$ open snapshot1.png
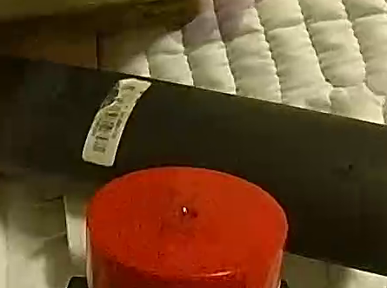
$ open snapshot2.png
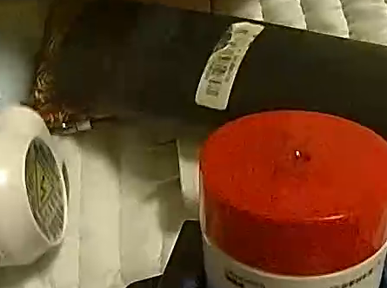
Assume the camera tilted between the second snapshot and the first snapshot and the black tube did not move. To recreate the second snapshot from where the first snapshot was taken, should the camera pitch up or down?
down
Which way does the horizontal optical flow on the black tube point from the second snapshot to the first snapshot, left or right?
left
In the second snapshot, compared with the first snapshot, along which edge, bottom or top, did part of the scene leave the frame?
top
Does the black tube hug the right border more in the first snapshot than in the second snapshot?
no
